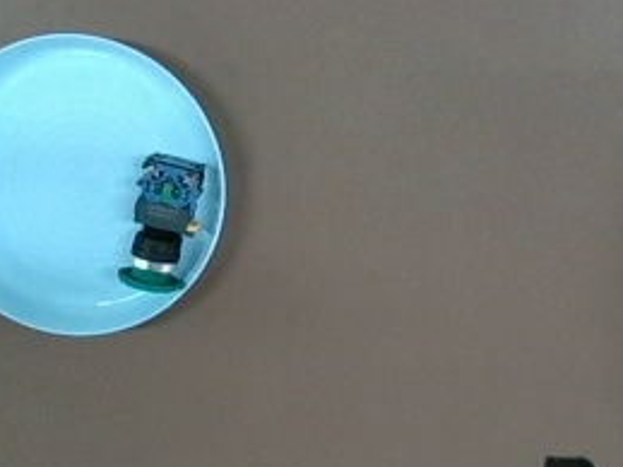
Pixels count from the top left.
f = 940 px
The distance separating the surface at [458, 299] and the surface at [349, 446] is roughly 5 inches.
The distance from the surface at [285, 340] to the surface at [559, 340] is 7 inches.
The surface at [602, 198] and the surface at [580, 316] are 3 inches apart.
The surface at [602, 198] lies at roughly 22 inches from the camera.
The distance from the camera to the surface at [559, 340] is 23 inches.
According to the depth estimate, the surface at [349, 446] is 24 inches from the camera.
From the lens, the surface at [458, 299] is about 23 inches away.
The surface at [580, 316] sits 23 inches from the camera.
